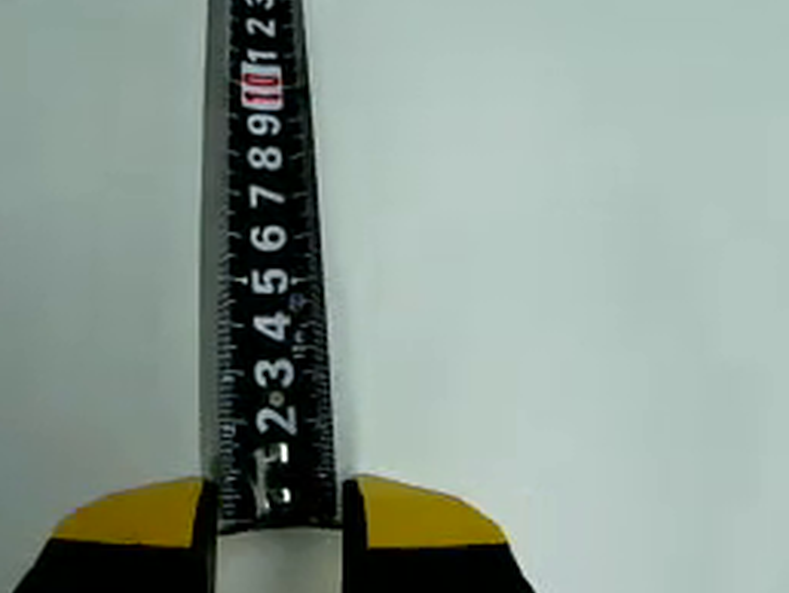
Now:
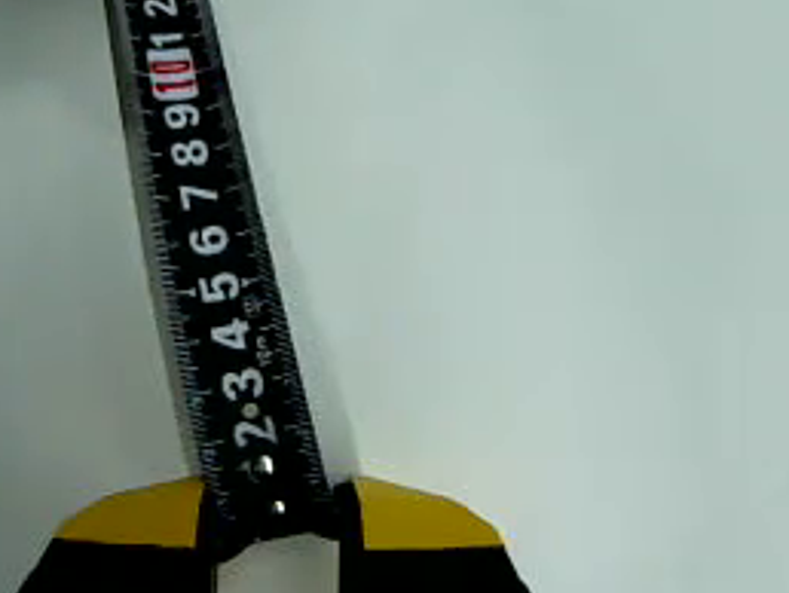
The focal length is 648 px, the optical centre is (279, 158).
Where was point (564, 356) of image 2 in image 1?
[526, 110]
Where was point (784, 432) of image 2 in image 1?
[736, 245]
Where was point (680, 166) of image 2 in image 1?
[634, 16]
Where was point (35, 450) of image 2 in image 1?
[79, 105]
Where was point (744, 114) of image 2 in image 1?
[694, 2]
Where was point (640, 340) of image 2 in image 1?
[593, 119]
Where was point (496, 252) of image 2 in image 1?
[476, 29]
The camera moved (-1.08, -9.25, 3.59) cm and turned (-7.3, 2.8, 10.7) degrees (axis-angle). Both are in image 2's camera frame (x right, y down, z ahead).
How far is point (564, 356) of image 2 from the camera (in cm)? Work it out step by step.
Same point in image 1: (526, 110)
Lens distortion: too large to triangulate
Depth: about 13.5 cm
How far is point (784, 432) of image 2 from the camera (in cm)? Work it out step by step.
Same point in image 1: (736, 245)
Lens distortion: too large to triangulate
Depth: about 12.3 cm
